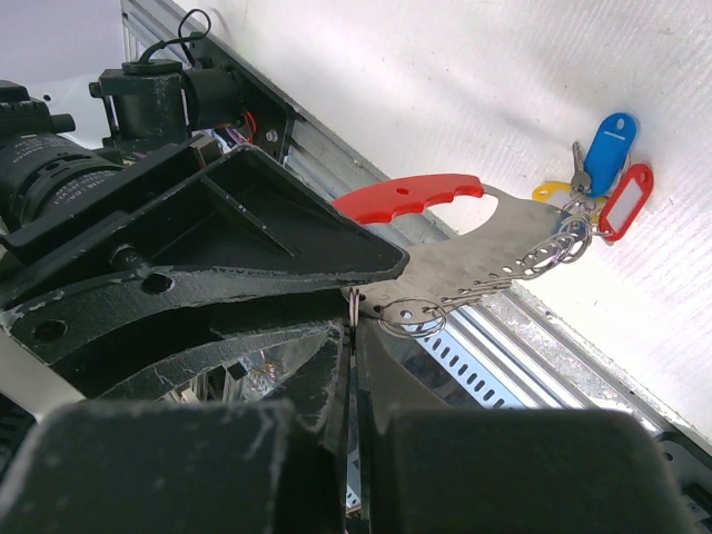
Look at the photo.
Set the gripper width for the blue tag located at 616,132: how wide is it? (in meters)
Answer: My estimate is 0.020 meters.
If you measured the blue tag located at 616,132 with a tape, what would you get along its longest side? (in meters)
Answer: Around 0.047 meters long.
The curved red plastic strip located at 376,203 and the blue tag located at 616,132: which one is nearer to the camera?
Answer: The curved red plastic strip sits closer.
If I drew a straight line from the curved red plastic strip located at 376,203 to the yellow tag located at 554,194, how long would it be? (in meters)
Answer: I'd say 0.144 meters.
